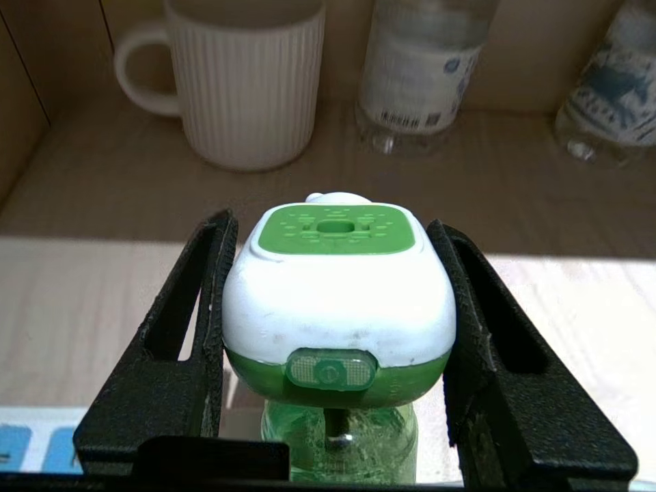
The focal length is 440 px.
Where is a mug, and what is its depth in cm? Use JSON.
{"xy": [244, 43], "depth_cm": 23.4}
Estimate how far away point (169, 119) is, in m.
0.34
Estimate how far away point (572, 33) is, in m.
0.31
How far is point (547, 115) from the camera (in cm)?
36.0
